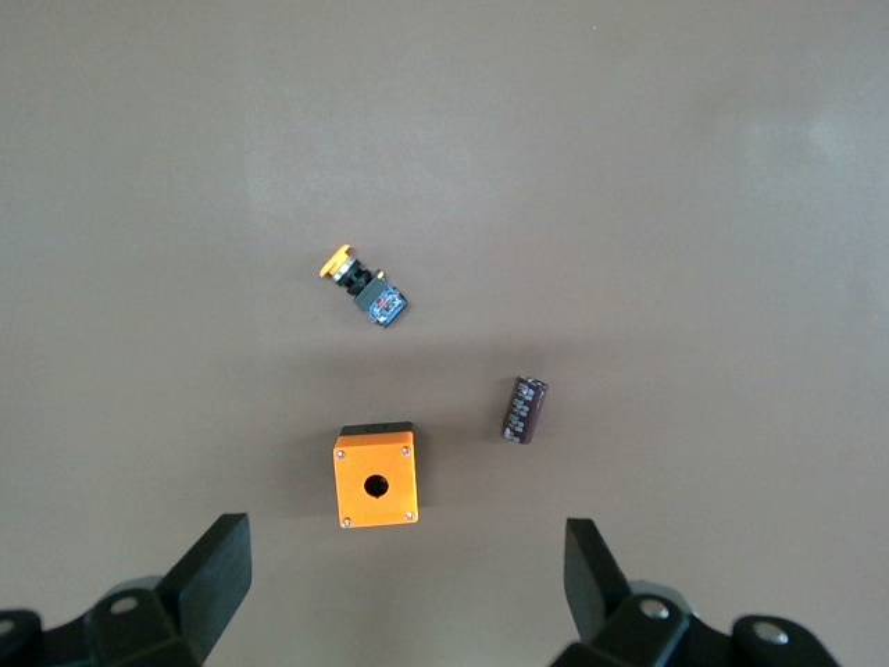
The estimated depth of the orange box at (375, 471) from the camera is 0.48 m.
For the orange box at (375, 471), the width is 0.07 m.
